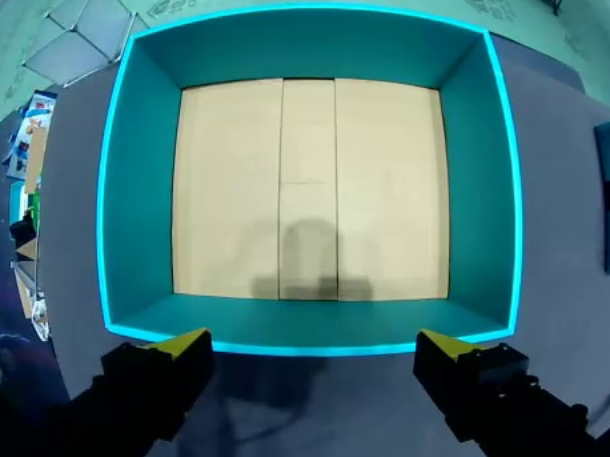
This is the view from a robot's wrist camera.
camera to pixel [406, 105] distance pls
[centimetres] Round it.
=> 32 cm
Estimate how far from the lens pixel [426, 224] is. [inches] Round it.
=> 13 in
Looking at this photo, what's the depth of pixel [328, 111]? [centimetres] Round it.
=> 33 cm
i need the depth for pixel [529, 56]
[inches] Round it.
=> 12 in
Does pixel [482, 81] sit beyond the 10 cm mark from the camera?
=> yes
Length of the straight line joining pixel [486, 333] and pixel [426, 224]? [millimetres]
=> 165 mm
